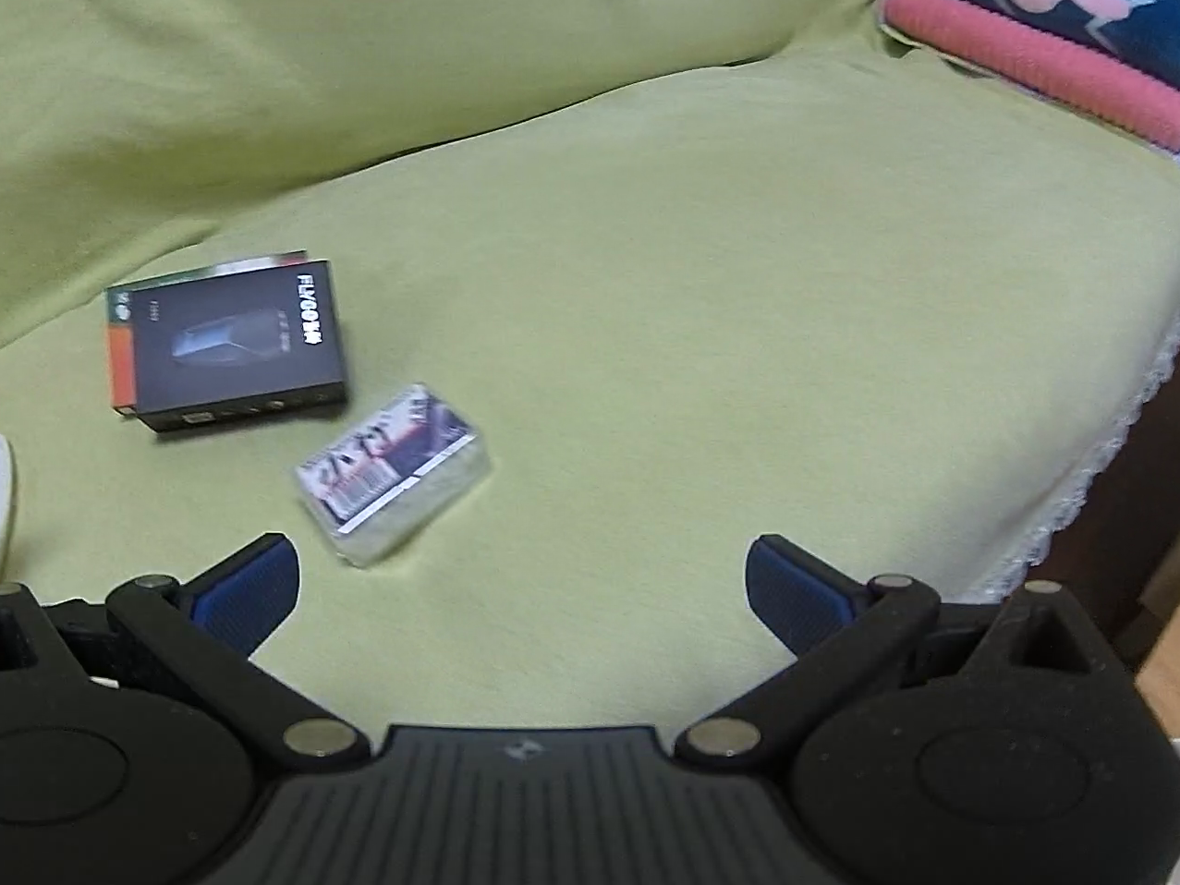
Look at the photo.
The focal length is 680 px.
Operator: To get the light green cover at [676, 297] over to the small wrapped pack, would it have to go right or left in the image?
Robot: left
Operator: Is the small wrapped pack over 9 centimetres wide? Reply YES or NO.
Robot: NO
